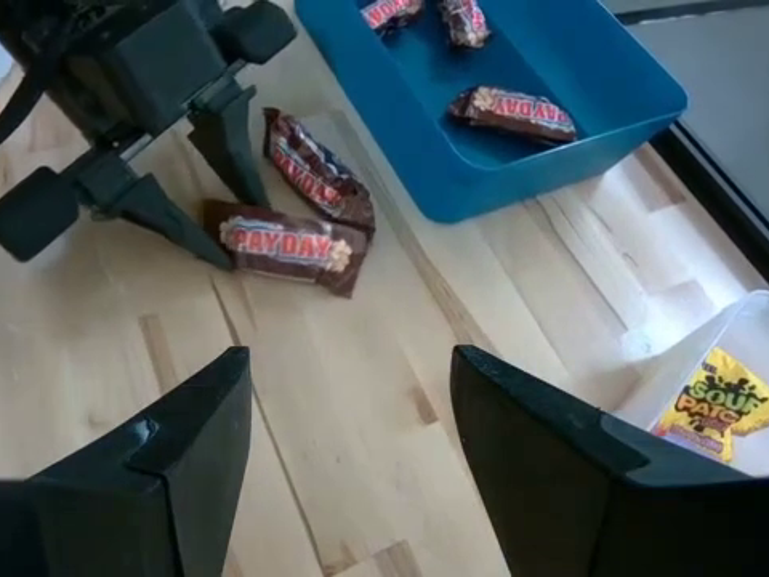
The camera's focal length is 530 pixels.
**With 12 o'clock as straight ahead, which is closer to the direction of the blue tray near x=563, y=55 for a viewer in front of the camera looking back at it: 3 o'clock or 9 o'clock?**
9 o'clock

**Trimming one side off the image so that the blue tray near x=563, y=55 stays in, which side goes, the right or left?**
left

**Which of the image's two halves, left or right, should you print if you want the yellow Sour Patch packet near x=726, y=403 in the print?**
right

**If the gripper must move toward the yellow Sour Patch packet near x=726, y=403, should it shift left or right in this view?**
right

